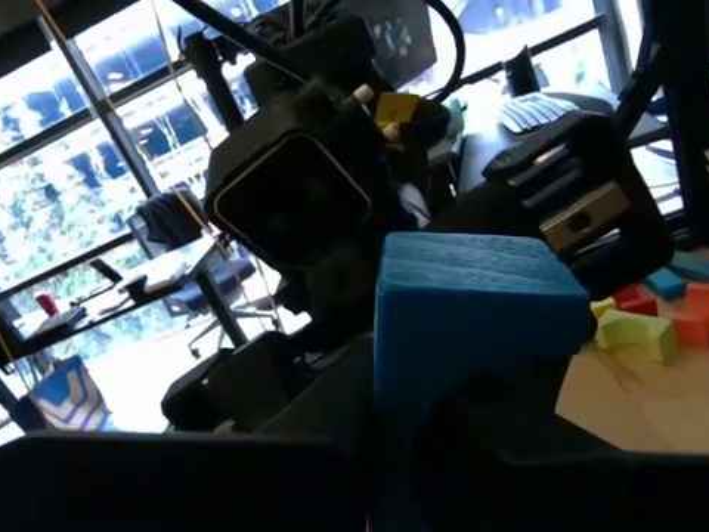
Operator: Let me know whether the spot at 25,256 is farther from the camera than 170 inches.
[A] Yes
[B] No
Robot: [B]
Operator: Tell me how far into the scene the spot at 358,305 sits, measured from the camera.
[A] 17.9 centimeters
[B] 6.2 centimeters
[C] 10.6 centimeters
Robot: [A]
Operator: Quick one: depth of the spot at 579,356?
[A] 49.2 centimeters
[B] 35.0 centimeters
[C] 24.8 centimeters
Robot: [A]
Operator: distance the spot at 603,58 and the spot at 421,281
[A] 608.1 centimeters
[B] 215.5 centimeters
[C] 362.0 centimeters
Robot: [C]
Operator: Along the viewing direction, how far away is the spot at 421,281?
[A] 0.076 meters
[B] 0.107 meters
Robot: [A]
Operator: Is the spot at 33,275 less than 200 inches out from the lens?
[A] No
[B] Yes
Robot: [B]
